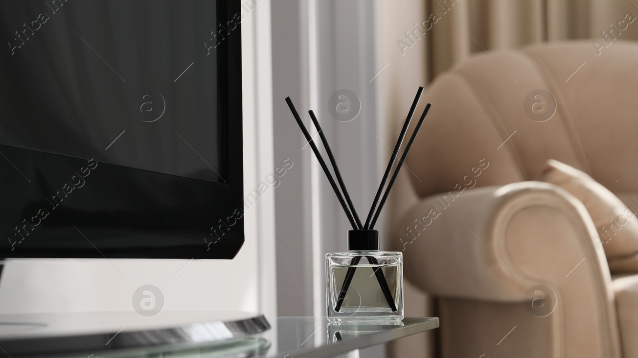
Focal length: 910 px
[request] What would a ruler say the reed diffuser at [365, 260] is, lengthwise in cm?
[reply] 24.7 centimeters.
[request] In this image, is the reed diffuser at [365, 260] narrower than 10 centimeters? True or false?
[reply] True.
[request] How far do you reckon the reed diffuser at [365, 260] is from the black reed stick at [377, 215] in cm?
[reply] 5.6 centimeters.
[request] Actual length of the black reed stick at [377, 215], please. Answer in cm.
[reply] 23.4 centimeters.
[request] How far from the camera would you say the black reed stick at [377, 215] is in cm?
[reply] 98.3 centimeters.
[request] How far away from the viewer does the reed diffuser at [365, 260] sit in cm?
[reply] 95.8 centimeters.
